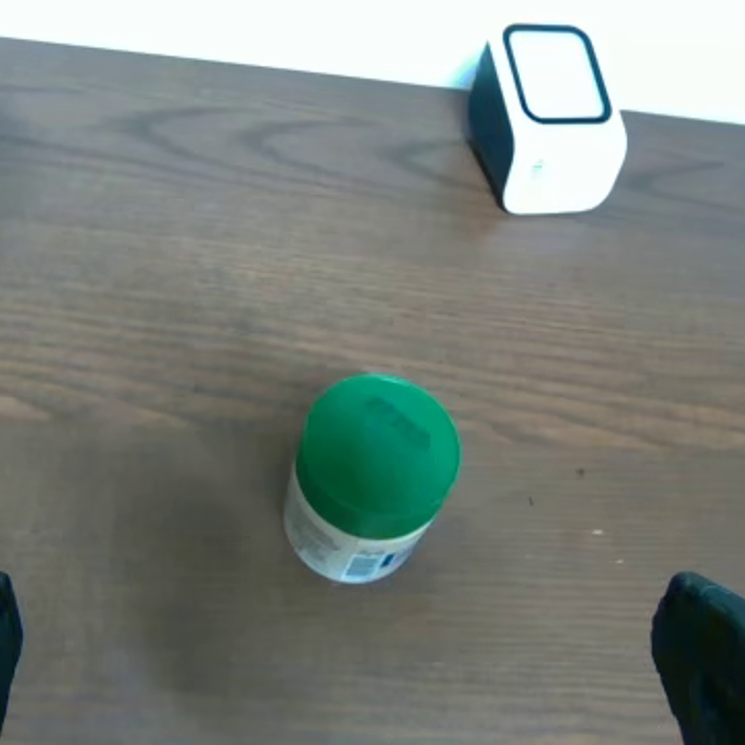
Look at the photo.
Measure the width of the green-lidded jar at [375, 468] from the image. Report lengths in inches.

roughly 2.3 in

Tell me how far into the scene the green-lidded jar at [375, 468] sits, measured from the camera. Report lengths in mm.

I'd say 266 mm.

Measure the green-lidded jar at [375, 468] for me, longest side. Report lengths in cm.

9.9 cm end to end.

